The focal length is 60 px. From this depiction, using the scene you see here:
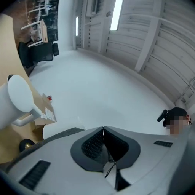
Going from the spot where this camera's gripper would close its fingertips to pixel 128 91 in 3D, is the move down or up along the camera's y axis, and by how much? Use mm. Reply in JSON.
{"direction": "up", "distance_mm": 148}

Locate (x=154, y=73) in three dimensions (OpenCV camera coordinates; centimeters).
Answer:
(149.2, -65.5, 102.3)

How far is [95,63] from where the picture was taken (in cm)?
160.4

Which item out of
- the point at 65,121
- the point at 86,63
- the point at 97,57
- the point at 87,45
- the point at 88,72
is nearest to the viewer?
the point at 65,121

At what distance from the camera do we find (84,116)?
0.594 m

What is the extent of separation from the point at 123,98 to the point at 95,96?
40.7 cm

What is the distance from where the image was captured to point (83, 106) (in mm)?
679

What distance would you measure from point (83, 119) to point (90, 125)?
93 millimetres

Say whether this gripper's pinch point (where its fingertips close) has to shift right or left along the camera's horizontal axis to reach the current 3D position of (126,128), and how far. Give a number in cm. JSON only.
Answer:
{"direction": "right", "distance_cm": 27.9}

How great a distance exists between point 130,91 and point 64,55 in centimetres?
347.7

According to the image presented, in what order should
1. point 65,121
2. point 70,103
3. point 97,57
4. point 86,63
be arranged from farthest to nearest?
point 97,57, point 86,63, point 70,103, point 65,121

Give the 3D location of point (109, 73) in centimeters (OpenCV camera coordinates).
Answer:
(26.6, -58.3, 126.7)

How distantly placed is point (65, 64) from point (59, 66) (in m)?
0.186

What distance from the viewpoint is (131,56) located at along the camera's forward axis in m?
1.402

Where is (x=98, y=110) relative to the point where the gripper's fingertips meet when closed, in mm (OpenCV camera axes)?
(-7, 95, 544)

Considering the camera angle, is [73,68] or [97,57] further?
[97,57]

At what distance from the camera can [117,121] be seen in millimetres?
570

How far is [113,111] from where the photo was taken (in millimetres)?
651

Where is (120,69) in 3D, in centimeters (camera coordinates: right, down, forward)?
(66.9, -85.1, 150.9)

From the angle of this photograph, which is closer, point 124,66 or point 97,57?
point 124,66

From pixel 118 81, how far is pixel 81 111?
870mm

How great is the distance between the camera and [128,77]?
3.980 feet

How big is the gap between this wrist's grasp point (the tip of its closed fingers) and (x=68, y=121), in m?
0.576

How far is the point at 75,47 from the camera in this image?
148.43 inches

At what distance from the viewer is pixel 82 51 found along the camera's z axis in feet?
10.305

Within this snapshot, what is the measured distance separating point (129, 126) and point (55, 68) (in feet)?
6.804

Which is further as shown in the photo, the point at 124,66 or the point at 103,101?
the point at 124,66
